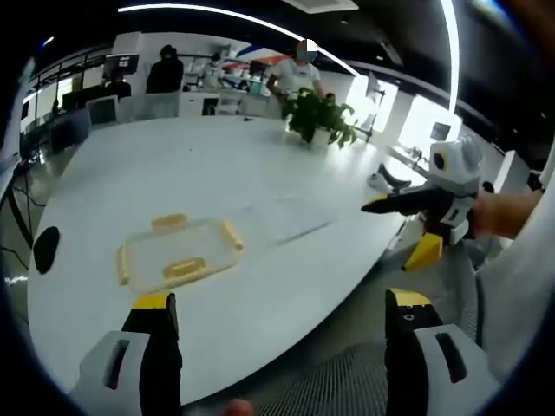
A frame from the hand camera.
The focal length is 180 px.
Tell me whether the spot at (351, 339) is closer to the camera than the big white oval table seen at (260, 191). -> Yes.
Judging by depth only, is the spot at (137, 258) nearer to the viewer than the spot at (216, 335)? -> No.
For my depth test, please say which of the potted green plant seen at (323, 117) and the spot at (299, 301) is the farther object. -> Probably the potted green plant seen at (323, 117).
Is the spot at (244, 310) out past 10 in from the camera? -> No.
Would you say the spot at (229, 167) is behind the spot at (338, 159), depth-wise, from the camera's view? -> No.
